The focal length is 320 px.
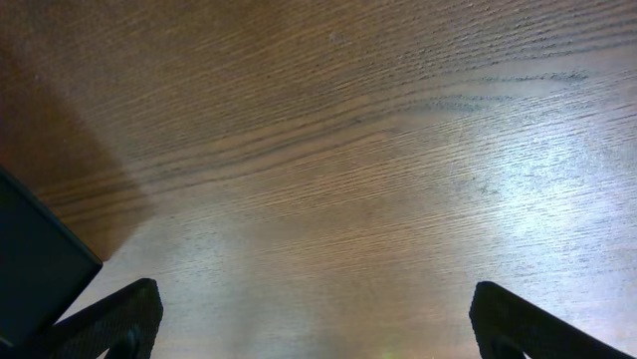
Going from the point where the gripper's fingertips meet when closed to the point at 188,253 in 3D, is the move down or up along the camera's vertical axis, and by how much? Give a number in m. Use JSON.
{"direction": "down", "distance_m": 0.027}

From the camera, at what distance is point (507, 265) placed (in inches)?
9.26

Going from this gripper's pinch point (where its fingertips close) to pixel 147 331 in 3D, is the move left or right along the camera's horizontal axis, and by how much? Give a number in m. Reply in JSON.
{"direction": "left", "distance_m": 0.046}

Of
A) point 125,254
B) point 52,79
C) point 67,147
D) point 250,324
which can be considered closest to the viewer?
point 52,79

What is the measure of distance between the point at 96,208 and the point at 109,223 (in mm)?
16

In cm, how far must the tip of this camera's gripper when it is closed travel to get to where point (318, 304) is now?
20.2

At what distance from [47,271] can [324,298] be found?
0.220 metres

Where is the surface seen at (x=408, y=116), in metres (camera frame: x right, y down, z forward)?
(0.053, -0.035, 0.184)

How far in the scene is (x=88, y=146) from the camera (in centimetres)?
21.9

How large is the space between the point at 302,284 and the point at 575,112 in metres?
0.219

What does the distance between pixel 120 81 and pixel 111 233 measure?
0.136m

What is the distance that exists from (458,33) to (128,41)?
0.175 m

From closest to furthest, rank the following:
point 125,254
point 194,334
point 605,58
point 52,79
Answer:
point 605,58 → point 52,79 → point 125,254 → point 194,334

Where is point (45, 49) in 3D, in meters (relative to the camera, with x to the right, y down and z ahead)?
(-0.157, -0.075, 0.186)

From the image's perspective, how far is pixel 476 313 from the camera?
9.3cm

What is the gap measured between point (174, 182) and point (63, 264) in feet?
0.421

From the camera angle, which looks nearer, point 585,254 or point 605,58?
point 605,58

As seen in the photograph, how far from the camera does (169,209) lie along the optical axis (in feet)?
0.794

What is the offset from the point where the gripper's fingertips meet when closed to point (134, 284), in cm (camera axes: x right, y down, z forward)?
(-4.8, -0.7, -0.9)

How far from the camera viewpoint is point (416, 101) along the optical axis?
0.179m

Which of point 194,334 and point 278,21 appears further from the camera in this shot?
point 194,334

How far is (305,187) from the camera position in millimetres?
218

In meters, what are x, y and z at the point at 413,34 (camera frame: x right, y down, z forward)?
(0.049, -0.072, 0.161)

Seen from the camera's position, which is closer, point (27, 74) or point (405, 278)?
point (27, 74)

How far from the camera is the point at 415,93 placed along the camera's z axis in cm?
17.6

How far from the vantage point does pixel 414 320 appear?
0.918 feet

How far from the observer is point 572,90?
16.6cm
